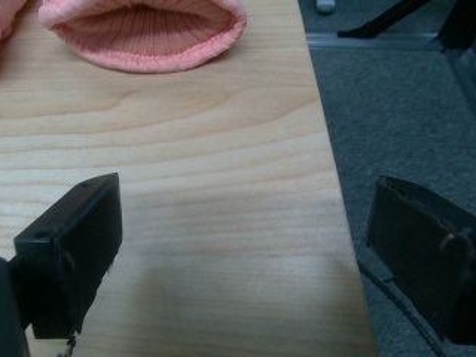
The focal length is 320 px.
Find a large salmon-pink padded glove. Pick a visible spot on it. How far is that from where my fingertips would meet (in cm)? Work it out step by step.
Where the fingertips would meet: pixel (237, 197), depth ~ 11.2 cm
Large salmon-pink padded glove: pixel (146, 36), depth ~ 16.5 cm
Forward = object depth - fingertip depth = 16.5 - 11.2 = 5.3 cm
Right of the fingertips ~ -4.2 cm
Down from the fingertips ~ -7.9 cm
Straight-line distance = sqrt(forward**2 + right**2 + down**2) = sqrt(5.3**2 + (-4.2)**2 + (-7.9)**2) = 10.4 cm
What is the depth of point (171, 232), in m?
0.119
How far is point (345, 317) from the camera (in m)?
0.101
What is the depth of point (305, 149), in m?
0.138
